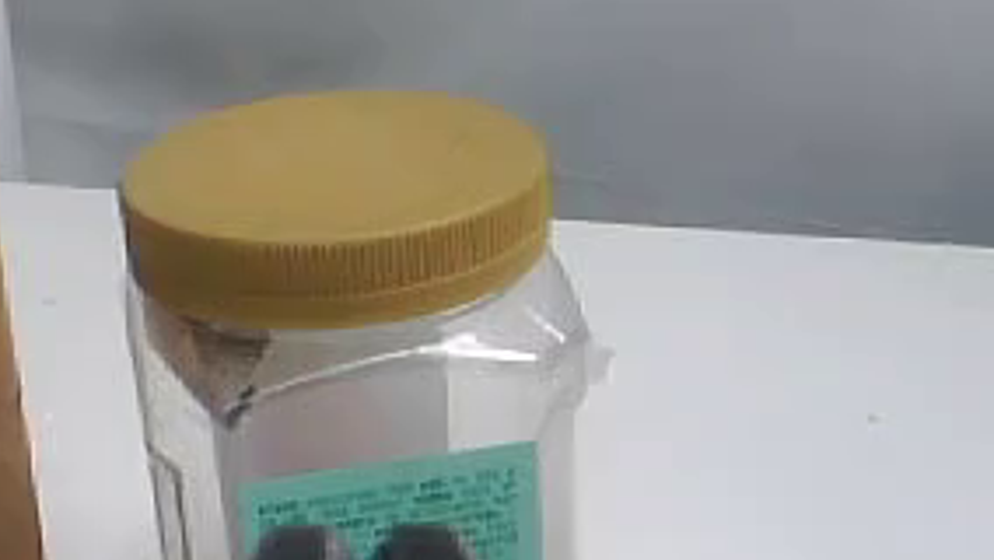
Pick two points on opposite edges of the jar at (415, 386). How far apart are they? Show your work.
Physical size ~ 9.5 cm
Edge pixels: (138, 386), (586, 386)
Apparent size = 586 - 138 = 448 px
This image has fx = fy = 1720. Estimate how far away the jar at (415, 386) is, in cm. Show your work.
Distance = focal length * physical size / apparent size = 1720 * 9.5 / 448 = 36.5 cm
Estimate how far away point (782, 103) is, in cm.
80.9
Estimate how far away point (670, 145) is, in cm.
83.8
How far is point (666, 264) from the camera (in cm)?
70.1
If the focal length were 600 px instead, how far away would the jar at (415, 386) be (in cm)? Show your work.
Distance = focal length * physical size / apparent size = 600 * 9.5 / 448 = 12.7 cm
